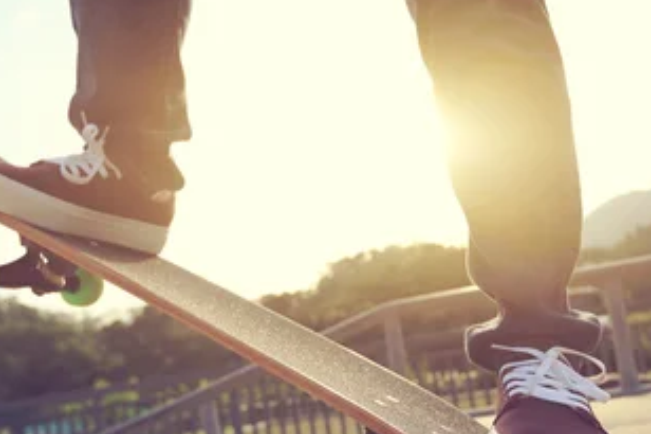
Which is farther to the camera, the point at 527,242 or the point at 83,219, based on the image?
the point at 83,219

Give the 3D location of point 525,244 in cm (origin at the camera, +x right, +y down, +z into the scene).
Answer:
(28, 4, 106)

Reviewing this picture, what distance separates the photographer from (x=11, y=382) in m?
37.2

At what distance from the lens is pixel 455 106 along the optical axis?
1.12 meters

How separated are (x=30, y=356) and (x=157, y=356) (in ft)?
20.5

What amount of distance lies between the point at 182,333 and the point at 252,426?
37.3 metres

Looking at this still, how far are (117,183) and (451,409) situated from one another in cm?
79

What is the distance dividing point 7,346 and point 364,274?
18134 mm

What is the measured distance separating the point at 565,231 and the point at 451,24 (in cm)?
34

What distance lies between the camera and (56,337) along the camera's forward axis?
4017cm

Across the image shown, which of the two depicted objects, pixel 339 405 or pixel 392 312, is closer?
pixel 339 405

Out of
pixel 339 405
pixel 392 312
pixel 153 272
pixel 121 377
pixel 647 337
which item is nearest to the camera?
pixel 339 405

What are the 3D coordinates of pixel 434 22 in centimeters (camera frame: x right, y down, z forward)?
(16, -29, 116)

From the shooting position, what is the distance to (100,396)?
29.5ft

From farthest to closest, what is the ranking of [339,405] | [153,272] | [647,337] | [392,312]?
[647,337]
[392,312]
[153,272]
[339,405]

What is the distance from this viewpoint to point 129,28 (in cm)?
154

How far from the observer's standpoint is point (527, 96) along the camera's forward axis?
3.53 feet

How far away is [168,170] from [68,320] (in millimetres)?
43547

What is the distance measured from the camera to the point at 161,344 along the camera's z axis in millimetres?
42353

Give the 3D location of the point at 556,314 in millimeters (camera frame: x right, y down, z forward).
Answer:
(332, 139, 1064)

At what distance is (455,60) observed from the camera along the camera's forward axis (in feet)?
3.70

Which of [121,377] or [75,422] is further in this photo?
[121,377]

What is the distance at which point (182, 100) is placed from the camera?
1650 mm
